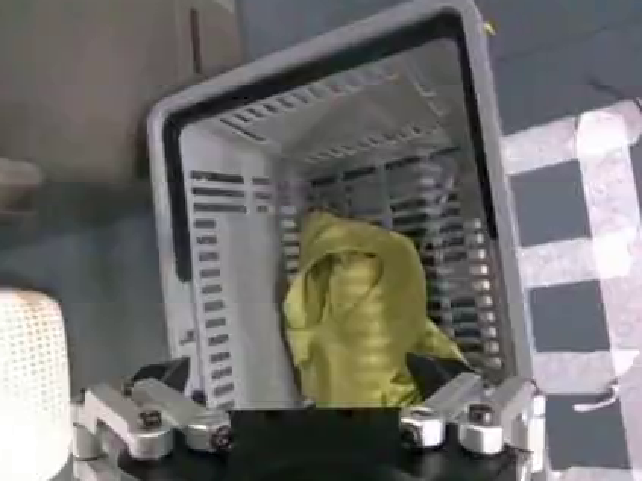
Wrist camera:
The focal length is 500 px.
(1) I'd like to know the distance between the yellow-green cloth @ (x=348, y=305) and the basket @ (x=325, y=70).
Solution: Approx. 23.1 centimeters
(2) Calculate the distance from the spot at pixel (x=456, y=211) to the spot at pixel (x=456, y=149).
Solution: Approx. 6.6 centimeters
(3) What's the depth of the basket @ (x=325, y=70) in this frame?
Solution: Approx. 40.5 centimeters
(4) Camera distance of the spot at pixel (x=456, y=211)?
Solution: Approx. 54.7 centimeters
(5) Guess how far the spot at pixel (x=395, y=396) is from the lens.
Solution: Approx. 49.6 centimeters
(6) Length of the straight line joining the spot at pixel (x=395, y=396) and the spot at pixel (x=627, y=229)?
Solution: Approx. 27.2 centimeters
(7) How far back from the lens is the yellow-green cloth @ (x=348, y=305)?
Solution: Approx. 51.3 centimeters
